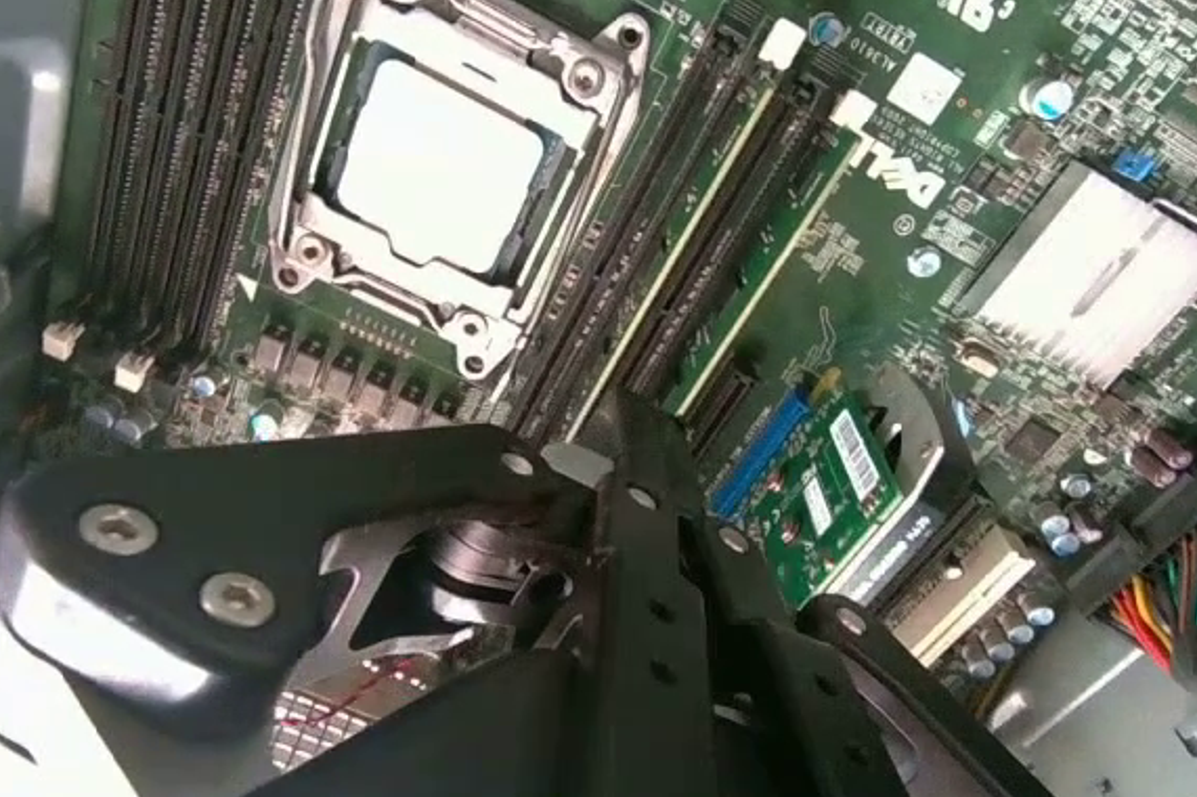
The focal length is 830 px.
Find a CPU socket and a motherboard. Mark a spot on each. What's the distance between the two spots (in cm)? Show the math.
CPU socket: pixel (460, 128), depth: about 19.9 cm
Motherboard: pixel (915, 244), depth: about 21.3 cm
Gap across the image: about 11.8 cm
Depth gap = 21.3 - 19.9 = 1.4 cm
Distance = sqrt(gap across the image^2 + depth gap^2) = sqrt(11.8^2 + 1.4^2) = 11.9 cm
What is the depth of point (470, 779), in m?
0.07
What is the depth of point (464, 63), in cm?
19.2
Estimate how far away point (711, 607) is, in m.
0.12
